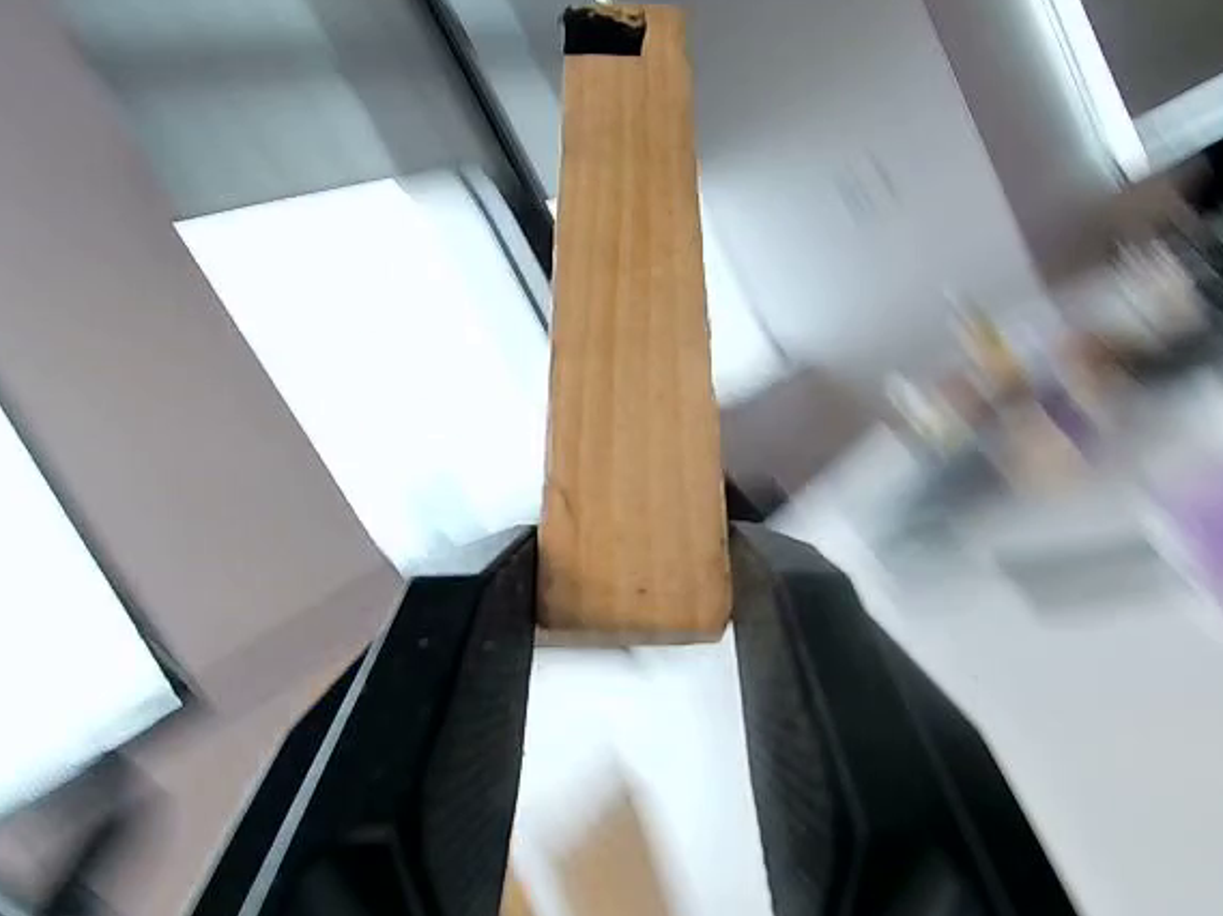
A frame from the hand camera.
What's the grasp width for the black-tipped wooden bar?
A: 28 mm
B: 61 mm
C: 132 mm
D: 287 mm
A: 28 mm
